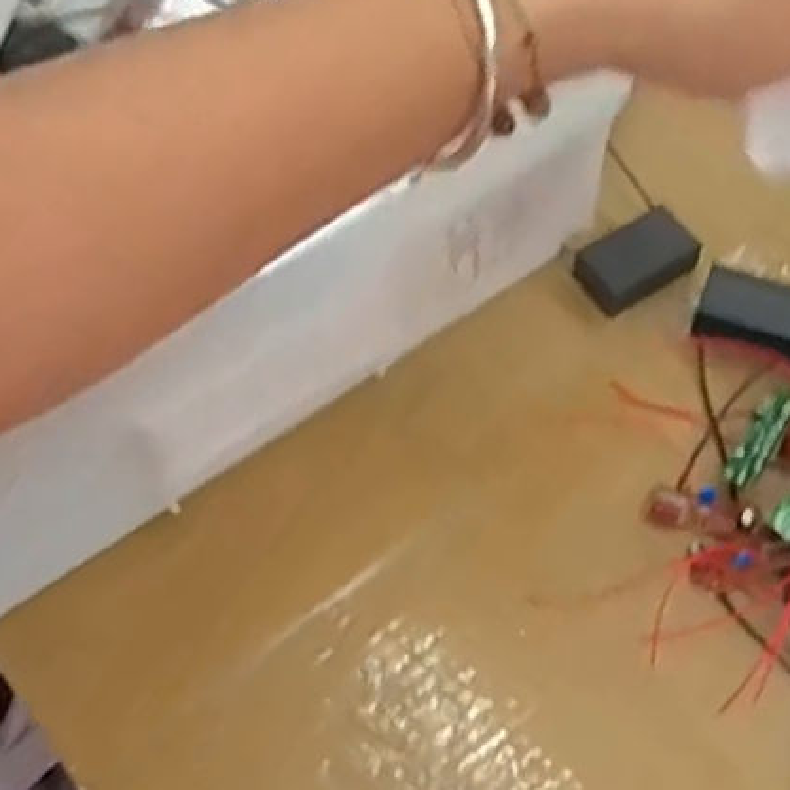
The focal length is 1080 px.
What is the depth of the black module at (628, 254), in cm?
45.8
